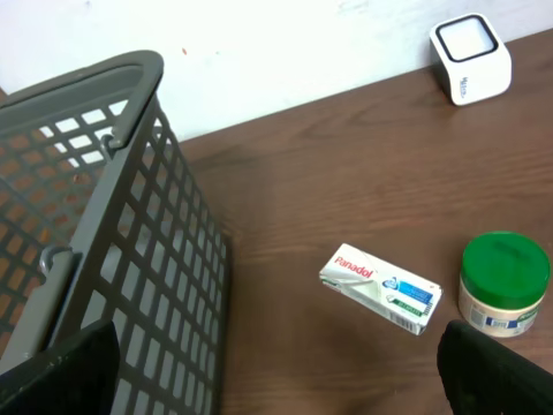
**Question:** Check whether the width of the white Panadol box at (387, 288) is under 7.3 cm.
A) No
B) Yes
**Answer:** B

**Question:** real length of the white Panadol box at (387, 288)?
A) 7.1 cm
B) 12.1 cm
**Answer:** B

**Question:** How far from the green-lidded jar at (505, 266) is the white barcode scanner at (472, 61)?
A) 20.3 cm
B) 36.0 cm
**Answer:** B

